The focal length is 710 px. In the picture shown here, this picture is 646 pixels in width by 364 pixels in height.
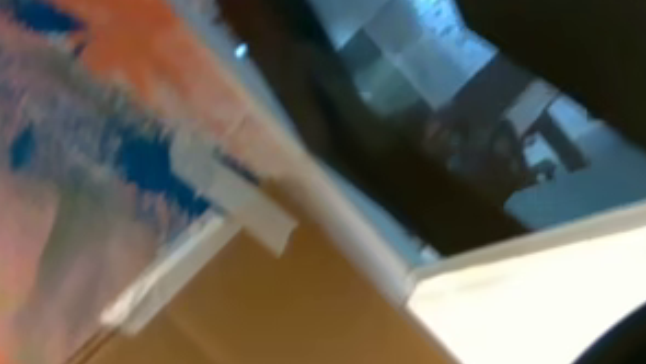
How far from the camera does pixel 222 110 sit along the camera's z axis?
961 mm

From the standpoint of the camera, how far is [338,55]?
79.3 centimetres

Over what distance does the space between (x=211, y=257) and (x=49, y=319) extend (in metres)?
0.188

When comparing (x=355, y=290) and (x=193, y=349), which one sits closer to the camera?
(x=193, y=349)

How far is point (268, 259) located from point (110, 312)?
0.194m

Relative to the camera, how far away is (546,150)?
2.125 ft

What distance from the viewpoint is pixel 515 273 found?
74.3cm

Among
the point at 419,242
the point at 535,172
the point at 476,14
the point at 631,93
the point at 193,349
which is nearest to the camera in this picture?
the point at 631,93

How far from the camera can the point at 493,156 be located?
710 mm

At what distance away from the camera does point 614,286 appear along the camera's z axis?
624mm

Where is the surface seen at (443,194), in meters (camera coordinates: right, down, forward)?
(0.143, 0.014, 0.824)

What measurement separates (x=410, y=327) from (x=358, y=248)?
0.133 m

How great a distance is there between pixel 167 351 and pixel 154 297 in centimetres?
6.6

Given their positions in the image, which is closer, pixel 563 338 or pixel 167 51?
pixel 563 338

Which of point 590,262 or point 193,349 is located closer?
point 590,262

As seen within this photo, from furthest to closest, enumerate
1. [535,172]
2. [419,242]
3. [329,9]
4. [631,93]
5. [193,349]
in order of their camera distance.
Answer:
[419,242] → [193,349] → [329,9] → [535,172] → [631,93]

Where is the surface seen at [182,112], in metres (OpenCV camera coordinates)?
(-0.171, -0.086, 0.942)

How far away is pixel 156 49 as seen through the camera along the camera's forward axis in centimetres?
95.0

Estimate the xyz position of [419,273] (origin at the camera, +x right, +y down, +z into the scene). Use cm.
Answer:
(13.6, 12.7, 97.9)

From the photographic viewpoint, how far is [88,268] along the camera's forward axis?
2.827 feet

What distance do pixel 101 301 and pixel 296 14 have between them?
15.52 inches

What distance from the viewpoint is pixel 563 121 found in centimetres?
60.7

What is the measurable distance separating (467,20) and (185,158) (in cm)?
44.7
